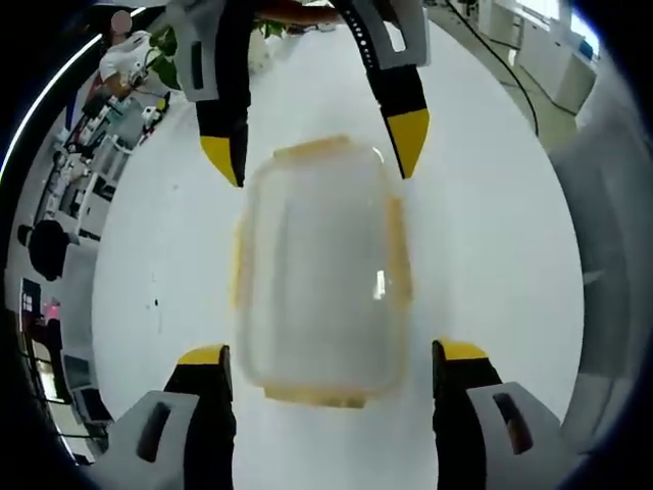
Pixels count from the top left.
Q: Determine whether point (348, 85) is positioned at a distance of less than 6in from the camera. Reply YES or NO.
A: NO
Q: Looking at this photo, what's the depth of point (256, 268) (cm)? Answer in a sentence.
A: The distance between the lens and point (256, 268) is 21.5cm.
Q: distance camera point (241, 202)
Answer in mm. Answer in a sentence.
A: The range from the camera to point (241, 202) is 246mm.
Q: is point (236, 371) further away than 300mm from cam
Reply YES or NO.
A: NO
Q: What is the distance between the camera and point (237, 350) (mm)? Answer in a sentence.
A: Point (237, 350) has a depth from the camera of 194mm.
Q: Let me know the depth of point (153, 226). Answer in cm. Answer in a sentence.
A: Point (153, 226) sits 30.3cm from the camera.
